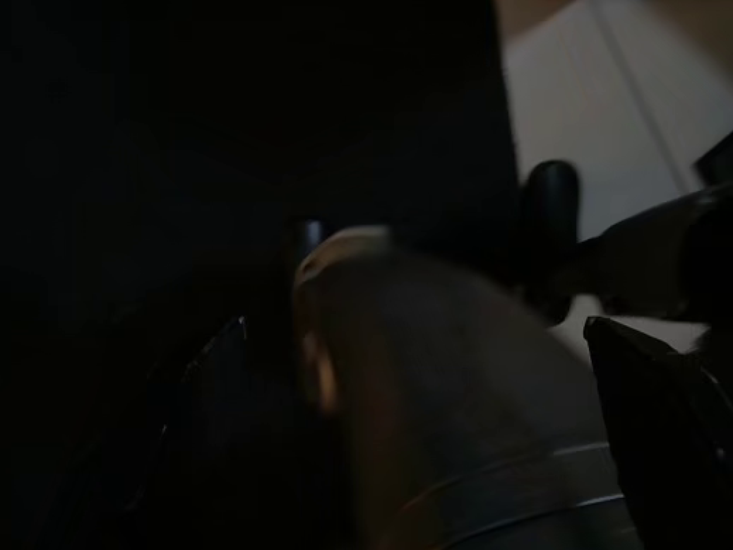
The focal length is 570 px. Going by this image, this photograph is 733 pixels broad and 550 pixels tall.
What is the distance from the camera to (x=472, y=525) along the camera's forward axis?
10.8 cm

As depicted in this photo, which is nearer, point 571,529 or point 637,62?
point 571,529

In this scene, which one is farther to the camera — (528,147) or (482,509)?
(528,147)

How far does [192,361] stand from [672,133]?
0.689 metres

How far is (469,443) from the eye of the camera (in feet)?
0.407

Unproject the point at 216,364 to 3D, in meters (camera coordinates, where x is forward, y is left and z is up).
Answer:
(0.096, 0.025, -0.015)

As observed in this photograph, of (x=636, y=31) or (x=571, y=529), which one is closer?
(x=571, y=529)

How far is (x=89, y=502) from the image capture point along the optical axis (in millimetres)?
67

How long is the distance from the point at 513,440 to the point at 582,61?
0.592 meters

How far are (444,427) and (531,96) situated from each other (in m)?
0.557

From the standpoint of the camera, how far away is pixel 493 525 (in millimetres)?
107

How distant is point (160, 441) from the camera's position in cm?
7.4

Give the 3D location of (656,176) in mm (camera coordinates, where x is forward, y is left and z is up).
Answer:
(641, -335, 114)

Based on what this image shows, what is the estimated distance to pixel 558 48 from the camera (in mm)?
602

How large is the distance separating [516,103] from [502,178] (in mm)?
82

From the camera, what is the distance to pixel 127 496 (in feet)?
0.221

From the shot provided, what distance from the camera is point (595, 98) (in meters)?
0.617

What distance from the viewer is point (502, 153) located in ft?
2.017

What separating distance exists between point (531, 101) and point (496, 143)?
0.061 metres

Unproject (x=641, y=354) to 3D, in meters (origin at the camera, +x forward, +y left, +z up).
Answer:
(0.088, -0.044, -0.013)

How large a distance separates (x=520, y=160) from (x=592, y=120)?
0.301 feet
